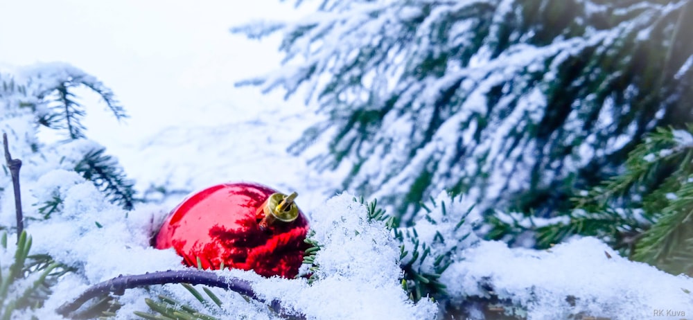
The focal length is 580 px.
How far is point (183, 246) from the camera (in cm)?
24.0
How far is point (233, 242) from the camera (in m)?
0.238
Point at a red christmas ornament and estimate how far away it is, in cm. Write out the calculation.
Position in the image: (238, 230)
Edge pixels: (164, 224), (304, 235)
Span in pixels = sqrt((304 - 164)^2 + (235 - 224)^2) = 140 px
Physical span ≈ 5.8 cm
Distance from the camera = focal length * physical span / span in pixels = 580 * 5.8 / 140 = 24.0 cm
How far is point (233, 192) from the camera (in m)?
0.257
